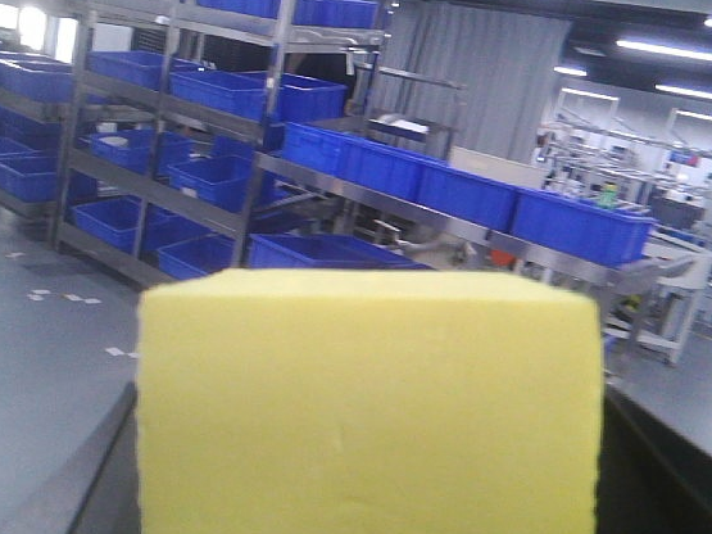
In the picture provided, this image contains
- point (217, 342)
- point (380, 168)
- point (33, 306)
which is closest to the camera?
point (217, 342)

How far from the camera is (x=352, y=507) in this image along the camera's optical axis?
0.081 metres

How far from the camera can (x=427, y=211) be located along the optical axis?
2072 millimetres

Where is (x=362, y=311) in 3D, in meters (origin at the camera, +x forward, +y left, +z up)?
(0.080, -0.001, -0.006)

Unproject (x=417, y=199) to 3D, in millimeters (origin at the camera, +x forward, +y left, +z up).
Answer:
(2110, -206, 226)

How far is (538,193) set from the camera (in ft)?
6.263

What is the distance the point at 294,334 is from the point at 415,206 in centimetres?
204.8

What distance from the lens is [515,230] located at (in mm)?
1949

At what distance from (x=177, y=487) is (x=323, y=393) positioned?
0.071 ft

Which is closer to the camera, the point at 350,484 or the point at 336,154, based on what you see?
the point at 350,484

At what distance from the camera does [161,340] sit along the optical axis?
7.9cm

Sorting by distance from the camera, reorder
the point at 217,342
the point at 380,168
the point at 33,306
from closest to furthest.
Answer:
the point at 217,342
the point at 380,168
the point at 33,306

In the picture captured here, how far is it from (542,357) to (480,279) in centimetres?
1.5

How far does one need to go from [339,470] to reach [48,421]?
7.589ft

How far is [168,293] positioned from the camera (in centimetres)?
7.9

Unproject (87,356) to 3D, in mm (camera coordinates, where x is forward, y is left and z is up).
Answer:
(2551, 1060, -352)

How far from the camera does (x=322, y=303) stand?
8.0 cm

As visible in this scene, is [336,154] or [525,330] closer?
[525,330]

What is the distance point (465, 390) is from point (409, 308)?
0.49 inches

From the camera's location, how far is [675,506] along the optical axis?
8.6 centimetres

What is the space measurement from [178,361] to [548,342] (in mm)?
46

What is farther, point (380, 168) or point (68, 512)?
point (380, 168)

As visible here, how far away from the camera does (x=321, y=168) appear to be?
230.9cm
